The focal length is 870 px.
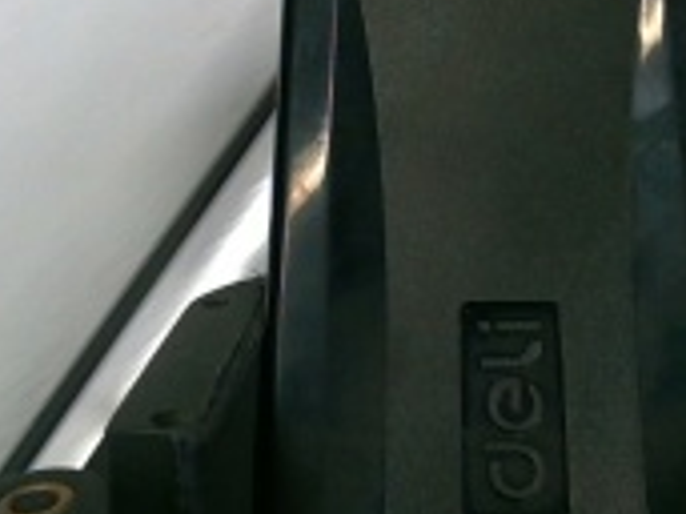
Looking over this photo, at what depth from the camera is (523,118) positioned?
3.41 inches

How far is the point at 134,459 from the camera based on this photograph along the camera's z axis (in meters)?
0.067

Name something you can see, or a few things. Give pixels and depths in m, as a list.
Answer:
- black eraser [503, 307]: 0.080 m

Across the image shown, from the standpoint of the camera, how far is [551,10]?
0.091m

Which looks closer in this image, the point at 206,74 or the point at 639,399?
the point at 639,399

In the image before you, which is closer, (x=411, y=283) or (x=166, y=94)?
(x=411, y=283)

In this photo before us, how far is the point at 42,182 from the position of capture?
0.140 metres

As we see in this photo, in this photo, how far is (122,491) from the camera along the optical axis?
6.7 centimetres

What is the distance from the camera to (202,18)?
149 mm

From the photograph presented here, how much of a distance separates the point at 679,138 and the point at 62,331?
0.090 metres

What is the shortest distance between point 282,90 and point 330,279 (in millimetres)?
22

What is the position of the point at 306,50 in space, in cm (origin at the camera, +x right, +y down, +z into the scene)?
(-0.4, -2.1, 9.2)

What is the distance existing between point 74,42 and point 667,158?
10.3 centimetres

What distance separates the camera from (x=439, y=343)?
79 millimetres

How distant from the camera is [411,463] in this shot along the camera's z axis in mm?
76

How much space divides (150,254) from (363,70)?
56 millimetres

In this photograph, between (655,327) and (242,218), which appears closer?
(655,327)

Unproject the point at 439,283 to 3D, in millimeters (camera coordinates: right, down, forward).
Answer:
(9, 2, 81)
